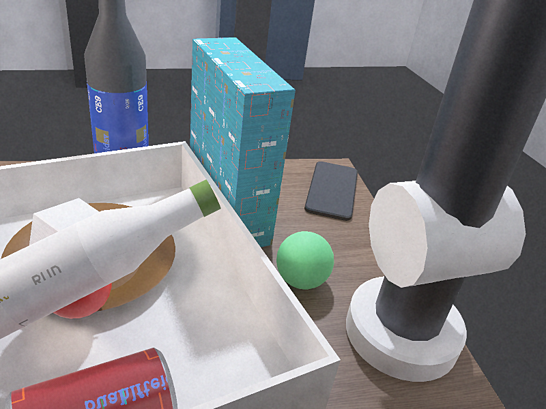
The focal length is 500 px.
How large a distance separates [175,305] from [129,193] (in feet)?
0.721

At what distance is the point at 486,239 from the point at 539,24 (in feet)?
0.593

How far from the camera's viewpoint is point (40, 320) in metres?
0.521

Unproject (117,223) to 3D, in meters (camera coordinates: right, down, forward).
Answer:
(-0.130, 0.016, 0.421)

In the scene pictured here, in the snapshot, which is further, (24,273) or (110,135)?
(110,135)

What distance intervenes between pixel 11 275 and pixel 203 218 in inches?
11.89

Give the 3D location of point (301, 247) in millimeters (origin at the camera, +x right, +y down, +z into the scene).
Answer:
(32, 48, 570)

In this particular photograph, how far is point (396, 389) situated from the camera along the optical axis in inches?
19.94

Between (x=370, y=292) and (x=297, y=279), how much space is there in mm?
84

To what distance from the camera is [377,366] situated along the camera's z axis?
0.517m

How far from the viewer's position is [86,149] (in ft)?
8.426

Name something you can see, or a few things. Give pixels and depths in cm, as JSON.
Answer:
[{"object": "ball", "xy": [305, 260], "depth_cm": 56.4}, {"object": "box", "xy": [241, 129], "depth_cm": 54.0}, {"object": "phone", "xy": [332, 191], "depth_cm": 77.5}, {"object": "bottle", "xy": [91, 255], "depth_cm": 41.1}]

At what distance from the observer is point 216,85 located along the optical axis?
0.585 meters

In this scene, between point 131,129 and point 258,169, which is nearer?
point 258,169

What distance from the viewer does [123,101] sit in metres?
0.651

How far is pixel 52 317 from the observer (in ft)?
1.724

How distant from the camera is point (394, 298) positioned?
503mm

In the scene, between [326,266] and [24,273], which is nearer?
[24,273]
